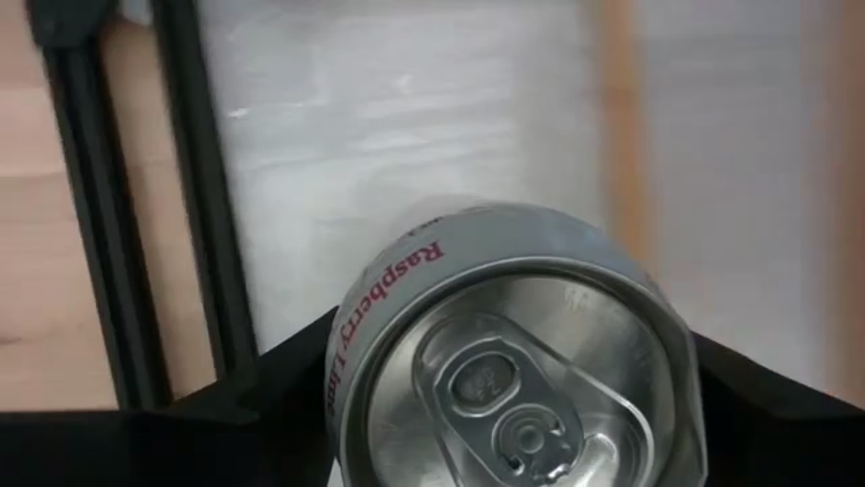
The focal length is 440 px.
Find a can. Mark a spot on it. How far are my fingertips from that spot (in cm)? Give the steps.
Where the fingertips would meet: at (476, 324), depth ≈ 11.0 cm
Can: at (511, 372), depth ≈ 7.1 cm
Forward = object depth − fingertip depth = 7.1 − 11.0 = -3.9 cm
Right of the fingertips ≈ 0.2 cm
Down from the fingertips ≈ 0.1 cm
Total distance = √(forward² + right² + down²) = √((-3.9)² + 0.2² + 0.1²) = 3.9 cm
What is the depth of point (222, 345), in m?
0.26
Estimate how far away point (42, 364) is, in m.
0.25
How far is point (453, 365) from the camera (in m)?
0.07
